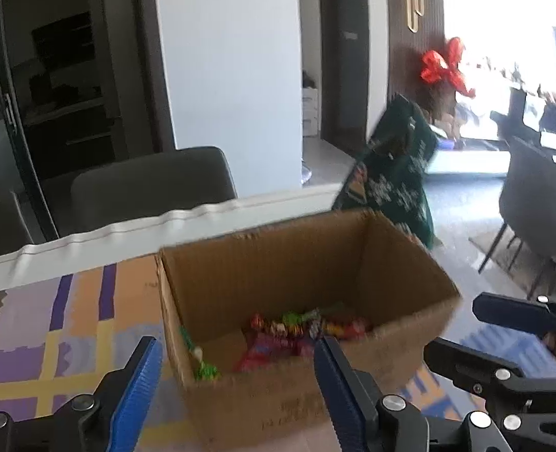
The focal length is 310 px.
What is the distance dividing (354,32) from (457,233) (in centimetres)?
215.7

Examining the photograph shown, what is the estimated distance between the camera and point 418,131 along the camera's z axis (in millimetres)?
399

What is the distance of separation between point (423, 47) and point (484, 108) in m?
1.116

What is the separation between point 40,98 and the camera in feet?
7.835

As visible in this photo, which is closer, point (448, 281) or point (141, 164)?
point (448, 281)

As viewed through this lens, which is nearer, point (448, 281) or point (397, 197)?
point (448, 281)

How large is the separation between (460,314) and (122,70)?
1481 mm

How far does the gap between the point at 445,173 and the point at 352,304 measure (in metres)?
2.397

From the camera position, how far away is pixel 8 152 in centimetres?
113.3

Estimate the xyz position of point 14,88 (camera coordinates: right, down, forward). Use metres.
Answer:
(-1.120, -0.670, 0.922)

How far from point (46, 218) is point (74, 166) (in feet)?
5.896

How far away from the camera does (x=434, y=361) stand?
0.124m

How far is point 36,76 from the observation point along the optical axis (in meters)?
2.260

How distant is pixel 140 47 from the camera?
3.508ft

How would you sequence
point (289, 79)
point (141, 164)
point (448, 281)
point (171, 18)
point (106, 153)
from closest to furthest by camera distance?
1. point (448, 281)
2. point (141, 164)
3. point (171, 18)
4. point (289, 79)
5. point (106, 153)

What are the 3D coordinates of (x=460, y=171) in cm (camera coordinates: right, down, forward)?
(158.9, -50.6, 237.2)

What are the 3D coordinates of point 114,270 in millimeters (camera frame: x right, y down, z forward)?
(-266, 69, 459)

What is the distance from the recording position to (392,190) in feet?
1.313

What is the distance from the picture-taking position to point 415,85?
2.253 meters

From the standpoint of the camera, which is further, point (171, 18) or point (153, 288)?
point (171, 18)

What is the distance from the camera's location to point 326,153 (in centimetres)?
313.0

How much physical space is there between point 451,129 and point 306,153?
144.4 centimetres

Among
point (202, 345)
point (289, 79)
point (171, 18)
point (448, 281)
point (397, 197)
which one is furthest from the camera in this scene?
point (289, 79)
